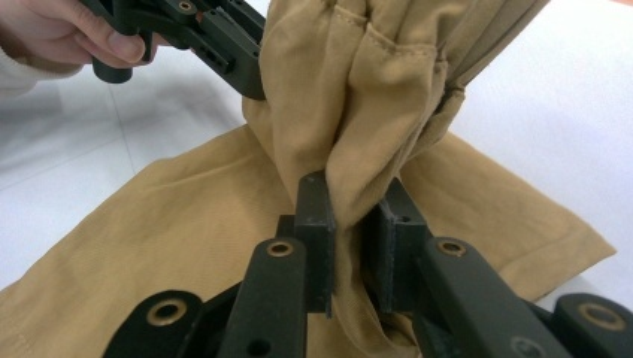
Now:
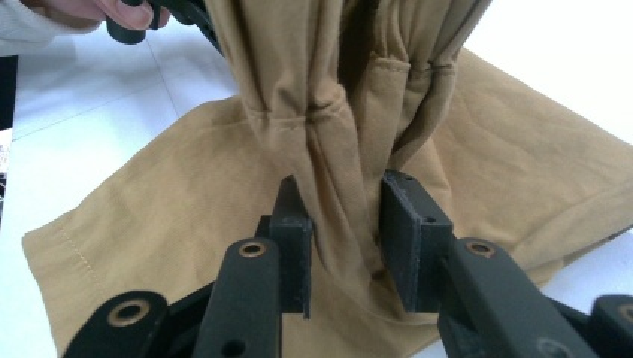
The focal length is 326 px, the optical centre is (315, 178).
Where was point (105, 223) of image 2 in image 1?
[50, 292]
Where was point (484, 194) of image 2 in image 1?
hidden
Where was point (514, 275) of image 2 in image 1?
on the gripper
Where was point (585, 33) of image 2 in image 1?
[530, 73]
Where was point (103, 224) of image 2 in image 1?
[49, 294]
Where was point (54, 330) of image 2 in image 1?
out of view
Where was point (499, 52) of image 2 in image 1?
hidden
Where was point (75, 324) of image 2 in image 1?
out of view
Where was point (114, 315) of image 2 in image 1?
on the gripper
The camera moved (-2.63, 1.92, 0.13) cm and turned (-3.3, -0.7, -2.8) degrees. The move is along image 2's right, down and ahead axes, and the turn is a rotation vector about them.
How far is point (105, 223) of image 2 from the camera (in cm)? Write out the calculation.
Same point in image 1: (50, 292)
Lens distortion: small
Without the rotation = (50, 292) rotated by (3.3, 0.7, 2.8) degrees = (56, 258)
Shift in x = 56 - 105 = -49 px
Pixels from centre = 56 - 315 = -259 px
Depth = (focal length · move right - pixels from centre · move ahead) / shift = (326 · (-2.63) - (-259) · 0.13) / (-49) = (-857.38 - (-33.67)) / (-49) = -823.71 / (-49) = 16.8 cm
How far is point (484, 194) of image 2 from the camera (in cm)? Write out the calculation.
Same point in image 1: hidden, so can't triangulate
Depth by eye ≈ 13.4 cm
